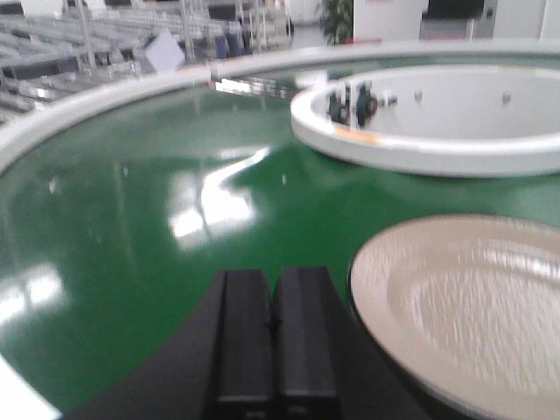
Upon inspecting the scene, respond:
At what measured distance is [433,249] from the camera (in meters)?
0.37

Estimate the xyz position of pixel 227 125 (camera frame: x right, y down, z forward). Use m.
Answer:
(-0.088, -0.130, 0.874)

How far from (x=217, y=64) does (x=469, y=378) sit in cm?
126.1

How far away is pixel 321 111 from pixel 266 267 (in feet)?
1.86

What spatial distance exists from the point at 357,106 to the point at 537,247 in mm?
704

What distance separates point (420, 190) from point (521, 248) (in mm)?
195

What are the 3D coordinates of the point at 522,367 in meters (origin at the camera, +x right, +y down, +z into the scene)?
(0.157, 0.111, 0.273)

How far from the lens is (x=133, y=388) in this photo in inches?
2.86

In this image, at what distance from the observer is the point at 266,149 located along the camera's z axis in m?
0.73

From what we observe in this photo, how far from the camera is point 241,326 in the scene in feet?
0.31

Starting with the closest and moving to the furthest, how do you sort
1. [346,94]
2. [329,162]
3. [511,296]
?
[511,296] < [329,162] < [346,94]

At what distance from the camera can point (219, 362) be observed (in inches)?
3.28

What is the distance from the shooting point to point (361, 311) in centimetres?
29.8

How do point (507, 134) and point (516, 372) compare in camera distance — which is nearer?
point (516, 372)

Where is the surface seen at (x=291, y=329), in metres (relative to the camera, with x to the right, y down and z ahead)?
(0.004, 0.029, 0.090)

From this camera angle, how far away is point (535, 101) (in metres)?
0.95

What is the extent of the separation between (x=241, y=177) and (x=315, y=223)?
0.580 feet

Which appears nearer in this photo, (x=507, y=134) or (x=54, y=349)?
(x=54, y=349)

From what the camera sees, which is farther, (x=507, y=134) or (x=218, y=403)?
(x=507, y=134)

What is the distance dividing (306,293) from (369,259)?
0.26 metres

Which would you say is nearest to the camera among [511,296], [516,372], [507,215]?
[516,372]

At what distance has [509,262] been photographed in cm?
35.2

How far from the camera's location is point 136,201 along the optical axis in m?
0.57
